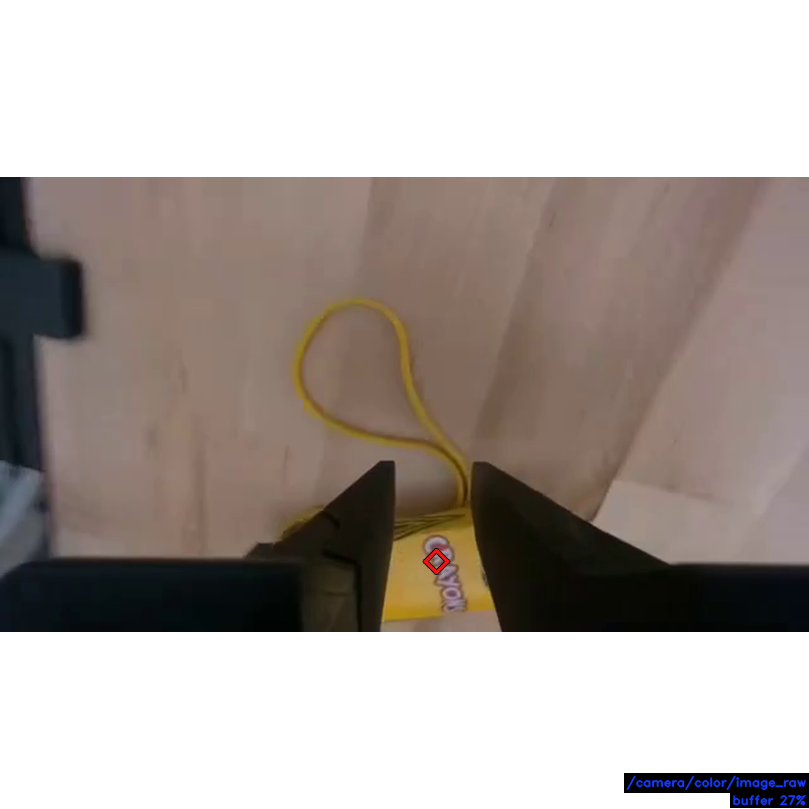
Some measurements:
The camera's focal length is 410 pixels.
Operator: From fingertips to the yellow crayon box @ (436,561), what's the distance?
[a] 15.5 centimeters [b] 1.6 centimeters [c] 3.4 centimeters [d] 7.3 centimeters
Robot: c
